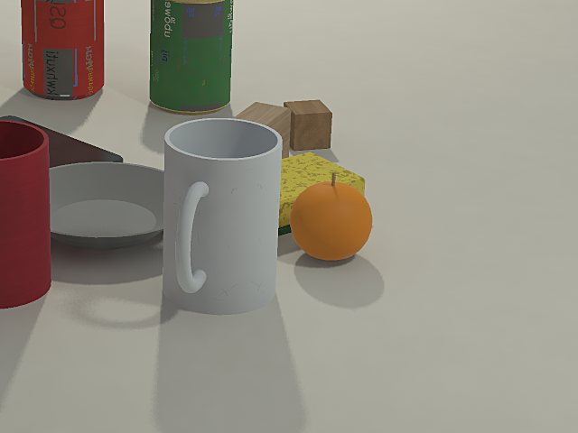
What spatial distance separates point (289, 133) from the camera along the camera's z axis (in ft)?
4.29

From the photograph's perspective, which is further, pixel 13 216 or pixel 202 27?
pixel 202 27

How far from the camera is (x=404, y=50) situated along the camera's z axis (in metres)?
1.62

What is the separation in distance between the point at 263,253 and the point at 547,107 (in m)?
0.51

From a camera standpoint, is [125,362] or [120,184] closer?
[125,362]

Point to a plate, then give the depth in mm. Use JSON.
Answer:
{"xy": [106, 204], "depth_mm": 1212}

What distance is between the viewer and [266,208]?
1.04 m

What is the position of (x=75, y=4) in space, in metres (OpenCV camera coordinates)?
(-0.190, -0.189, 1.395)

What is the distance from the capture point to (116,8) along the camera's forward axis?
171.1cm

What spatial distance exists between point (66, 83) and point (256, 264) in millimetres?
436

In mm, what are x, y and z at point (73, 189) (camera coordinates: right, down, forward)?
(-167, -21, 1220)

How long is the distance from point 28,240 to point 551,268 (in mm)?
382

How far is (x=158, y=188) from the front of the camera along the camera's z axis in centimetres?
121.9

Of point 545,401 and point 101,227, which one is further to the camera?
point 101,227

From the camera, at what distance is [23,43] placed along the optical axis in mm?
1427

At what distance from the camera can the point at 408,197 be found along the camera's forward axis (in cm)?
126.3

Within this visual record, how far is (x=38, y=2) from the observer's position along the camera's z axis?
139.5 centimetres

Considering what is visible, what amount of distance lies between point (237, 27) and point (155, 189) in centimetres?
48.5
